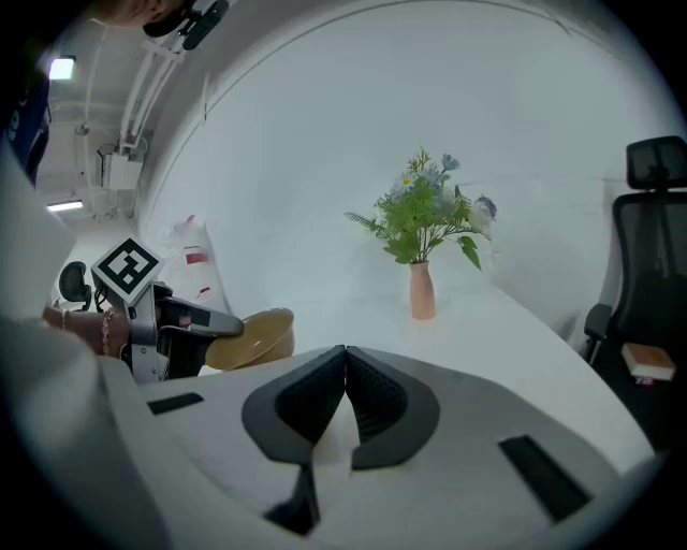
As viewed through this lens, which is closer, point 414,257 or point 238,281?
point 414,257

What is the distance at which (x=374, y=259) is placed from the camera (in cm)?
52.1

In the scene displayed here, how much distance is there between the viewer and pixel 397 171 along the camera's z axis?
433 mm

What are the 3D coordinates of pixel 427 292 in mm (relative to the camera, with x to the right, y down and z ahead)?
(178, 51, 327)

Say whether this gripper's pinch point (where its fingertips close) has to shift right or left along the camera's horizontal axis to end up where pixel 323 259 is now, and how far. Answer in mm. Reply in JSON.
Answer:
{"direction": "left", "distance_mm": 72}

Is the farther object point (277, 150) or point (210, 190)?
point (210, 190)

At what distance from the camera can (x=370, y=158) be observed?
0.450 metres

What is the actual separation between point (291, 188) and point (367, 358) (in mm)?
639

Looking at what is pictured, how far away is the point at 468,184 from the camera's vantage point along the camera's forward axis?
1.216 feet

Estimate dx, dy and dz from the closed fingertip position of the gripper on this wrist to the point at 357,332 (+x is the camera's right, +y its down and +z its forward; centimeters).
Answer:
(3.6, 9.4, 25.7)

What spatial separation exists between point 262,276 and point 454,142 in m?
0.907

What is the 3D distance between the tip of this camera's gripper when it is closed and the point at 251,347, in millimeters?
143

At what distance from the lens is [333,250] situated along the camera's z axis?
56.5 cm

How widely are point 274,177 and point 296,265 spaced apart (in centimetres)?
37.9

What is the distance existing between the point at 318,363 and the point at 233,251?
0.915 meters

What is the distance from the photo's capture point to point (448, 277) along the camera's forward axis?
0.451 meters

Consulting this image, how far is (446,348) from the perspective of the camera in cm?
23.9

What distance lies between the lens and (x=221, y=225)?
770 millimetres

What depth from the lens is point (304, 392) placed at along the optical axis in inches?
2.70

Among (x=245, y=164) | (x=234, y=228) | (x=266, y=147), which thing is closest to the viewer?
(x=266, y=147)

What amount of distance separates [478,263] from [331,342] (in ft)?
1.059

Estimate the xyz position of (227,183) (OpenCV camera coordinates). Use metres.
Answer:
(-0.634, -0.462, 0.694)

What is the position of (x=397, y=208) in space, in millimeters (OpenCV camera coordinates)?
(87, -101, 255)

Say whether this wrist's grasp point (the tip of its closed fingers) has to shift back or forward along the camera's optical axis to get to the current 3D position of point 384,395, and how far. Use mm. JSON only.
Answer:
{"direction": "back", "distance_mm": 37}

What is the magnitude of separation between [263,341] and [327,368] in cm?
13.8

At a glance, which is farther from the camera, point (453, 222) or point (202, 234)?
point (202, 234)

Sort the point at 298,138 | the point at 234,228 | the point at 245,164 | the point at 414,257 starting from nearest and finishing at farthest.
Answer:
the point at 414,257
the point at 298,138
the point at 245,164
the point at 234,228
